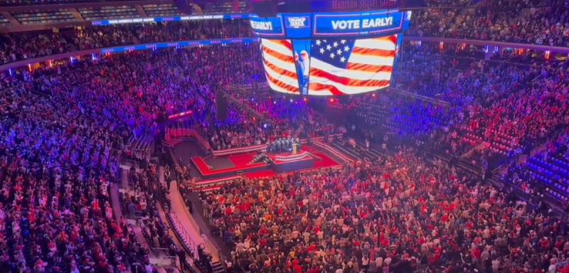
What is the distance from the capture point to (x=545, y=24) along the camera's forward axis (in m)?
28.4

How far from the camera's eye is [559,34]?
88.8ft

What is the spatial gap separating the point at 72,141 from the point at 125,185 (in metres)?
3.06

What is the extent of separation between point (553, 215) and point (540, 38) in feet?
46.3

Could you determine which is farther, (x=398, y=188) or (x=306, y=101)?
(x=306, y=101)

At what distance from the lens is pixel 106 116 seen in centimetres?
2670

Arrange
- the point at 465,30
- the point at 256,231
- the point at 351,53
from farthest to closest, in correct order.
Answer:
the point at 465,30 > the point at 351,53 > the point at 256,231

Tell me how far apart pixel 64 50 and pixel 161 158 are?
40.8 feet

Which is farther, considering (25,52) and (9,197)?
(25,52)

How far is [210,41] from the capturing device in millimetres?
41406

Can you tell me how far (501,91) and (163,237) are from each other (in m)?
22.0

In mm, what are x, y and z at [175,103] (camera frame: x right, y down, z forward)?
(-7673, -2325, 32781)

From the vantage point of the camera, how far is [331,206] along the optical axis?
18.9m

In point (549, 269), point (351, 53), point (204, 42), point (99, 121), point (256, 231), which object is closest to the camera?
point (549, 269)

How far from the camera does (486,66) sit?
105 ft

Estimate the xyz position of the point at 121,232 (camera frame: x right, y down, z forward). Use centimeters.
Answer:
(-531, 315, 1523)

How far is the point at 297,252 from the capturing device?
15.5 metres

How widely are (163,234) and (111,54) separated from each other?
2602 cm

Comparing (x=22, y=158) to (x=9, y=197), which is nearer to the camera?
(x=9, y=197)

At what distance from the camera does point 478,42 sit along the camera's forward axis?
31750 millimetres

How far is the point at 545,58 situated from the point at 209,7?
28.2 metres

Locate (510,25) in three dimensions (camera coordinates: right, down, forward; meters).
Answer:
(14.74, -7.22, 30.44)

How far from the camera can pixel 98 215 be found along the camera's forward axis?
15.5 metres
